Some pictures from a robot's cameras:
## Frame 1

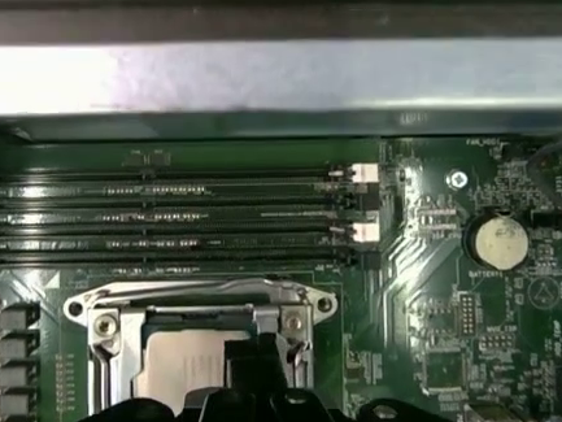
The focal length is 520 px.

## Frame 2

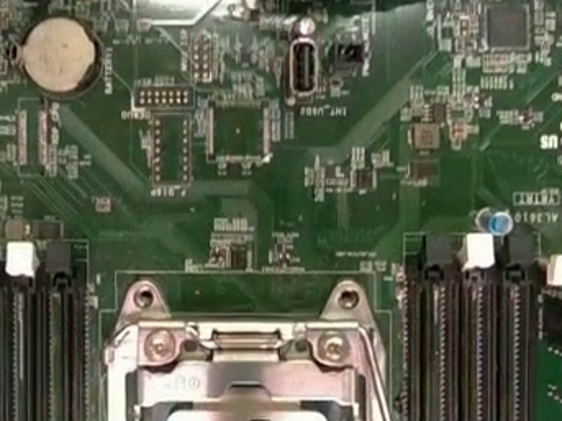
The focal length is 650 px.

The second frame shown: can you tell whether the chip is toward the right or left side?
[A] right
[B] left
A

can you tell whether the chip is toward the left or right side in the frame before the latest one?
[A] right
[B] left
B

